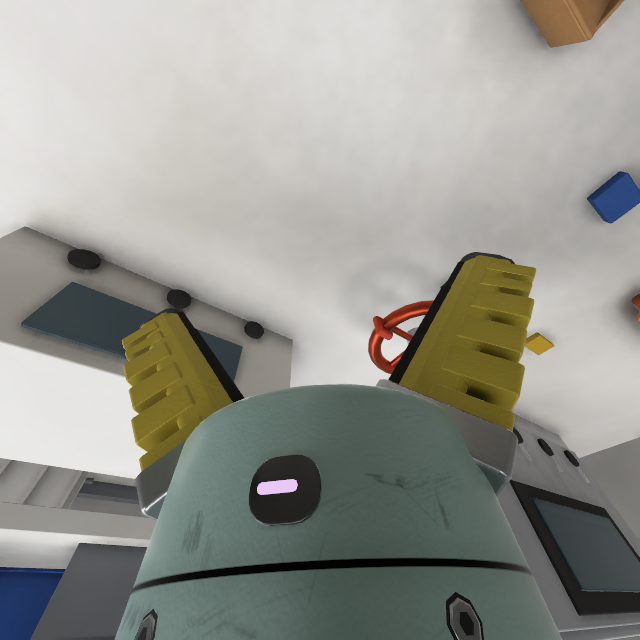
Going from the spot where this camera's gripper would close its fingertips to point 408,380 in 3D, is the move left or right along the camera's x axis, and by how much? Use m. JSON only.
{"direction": "right", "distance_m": 0.022}

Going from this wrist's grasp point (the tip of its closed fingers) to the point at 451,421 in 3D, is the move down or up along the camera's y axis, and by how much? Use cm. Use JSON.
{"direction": "down", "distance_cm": 2.4}

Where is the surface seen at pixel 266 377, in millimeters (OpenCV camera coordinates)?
(-73, 79, 362)

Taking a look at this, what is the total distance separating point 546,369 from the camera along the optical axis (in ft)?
1.724

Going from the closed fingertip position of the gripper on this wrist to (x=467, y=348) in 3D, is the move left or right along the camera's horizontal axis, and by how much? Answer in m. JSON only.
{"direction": "right", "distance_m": 0.037}

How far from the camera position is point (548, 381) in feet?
1.813

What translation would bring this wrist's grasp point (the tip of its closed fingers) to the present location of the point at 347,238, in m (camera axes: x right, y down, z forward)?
(0.035, -0.098, 0.216)

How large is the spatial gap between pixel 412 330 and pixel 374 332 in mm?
54

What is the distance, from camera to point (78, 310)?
0.274m

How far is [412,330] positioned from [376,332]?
67mm

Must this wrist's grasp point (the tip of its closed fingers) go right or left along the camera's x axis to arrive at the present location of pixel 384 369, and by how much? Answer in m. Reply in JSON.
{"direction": "right", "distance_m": 0.084}

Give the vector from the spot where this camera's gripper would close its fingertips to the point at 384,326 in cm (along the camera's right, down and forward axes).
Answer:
(7.3, 1.2, 17.9)

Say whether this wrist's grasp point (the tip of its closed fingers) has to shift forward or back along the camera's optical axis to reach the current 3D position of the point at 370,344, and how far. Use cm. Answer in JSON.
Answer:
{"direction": "forward", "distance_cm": 19.9}

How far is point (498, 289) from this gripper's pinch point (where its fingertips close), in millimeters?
66

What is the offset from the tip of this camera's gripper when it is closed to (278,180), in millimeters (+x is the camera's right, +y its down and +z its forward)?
(-45, -147, 170)

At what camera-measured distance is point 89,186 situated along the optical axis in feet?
0.937

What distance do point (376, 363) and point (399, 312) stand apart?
0.265ft

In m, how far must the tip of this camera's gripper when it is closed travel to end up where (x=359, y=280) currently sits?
0.268

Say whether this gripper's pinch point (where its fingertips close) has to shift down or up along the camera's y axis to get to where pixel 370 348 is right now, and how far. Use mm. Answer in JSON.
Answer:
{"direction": "down", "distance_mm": 39}

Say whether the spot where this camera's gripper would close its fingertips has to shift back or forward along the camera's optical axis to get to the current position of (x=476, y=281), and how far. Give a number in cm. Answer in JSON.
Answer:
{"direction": "back", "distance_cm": 3.2}
